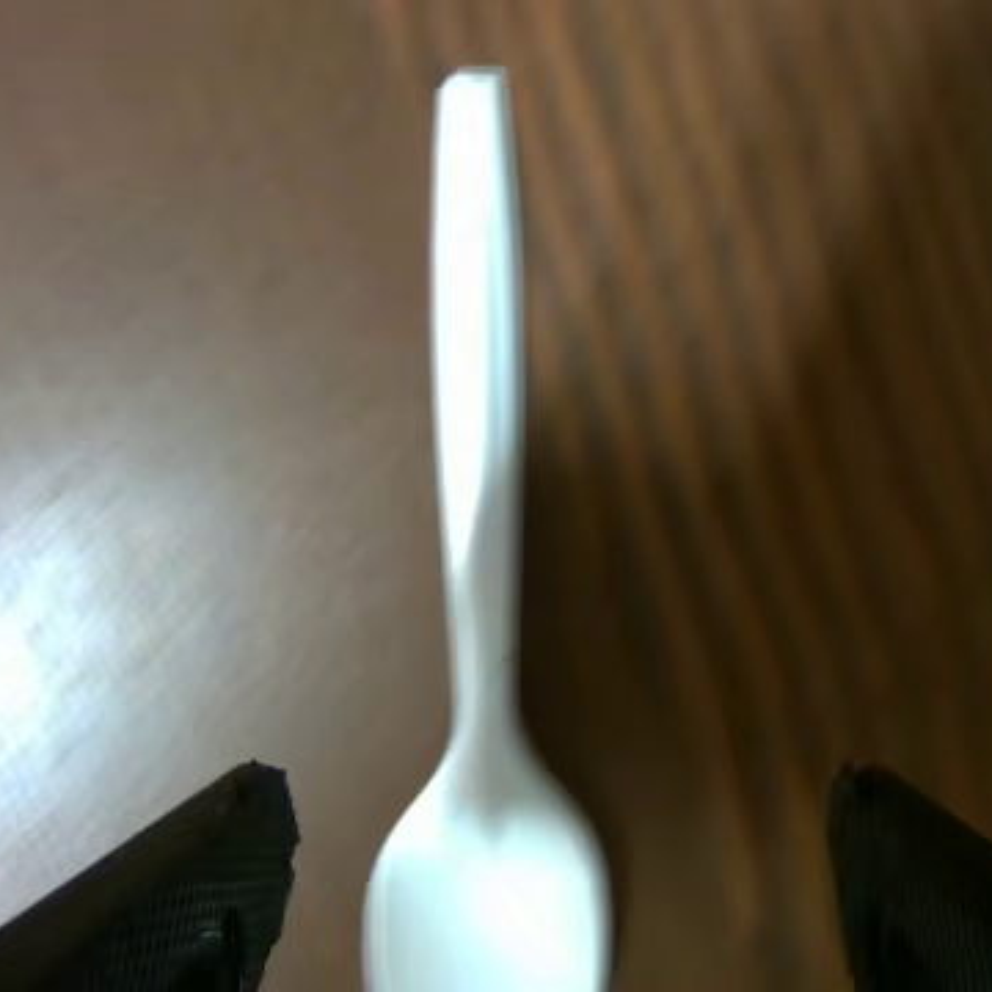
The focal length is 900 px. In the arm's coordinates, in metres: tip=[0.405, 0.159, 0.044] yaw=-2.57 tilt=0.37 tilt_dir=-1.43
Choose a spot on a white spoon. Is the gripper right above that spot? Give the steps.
White spoon: at (486, 885)
Where the gripper would land: (494, 664)
Gap right in the picture ~ -0.001 m
Gap up in the picture ~ -0.036 m
Picture right, in the arm's axes = (cos(yaw), sin(yaw)) = (cos(-2.57), sin(-2.57)) = (-0.841, -0.541)
Picture up, in the arm's axes = (-sin(yaw), cos(yaw)) = (0.541, -0.841)
Move = gap right * picture right + gap up * picture up = -0.001 * (-0.841, -0.541) + (-0.036) * (0.541, -0.841) = (-0.019, 0.031) m
Target = tip + move = (0.405, 0.159) + (-0.019, 0.031) = (0.386, 0.190) m
Distance to move = sqrt((-0.019)**2 + 0.031**2) = 0.036 m
Lined up (within 0.02 m)? 0.036 >= 0.02, so no
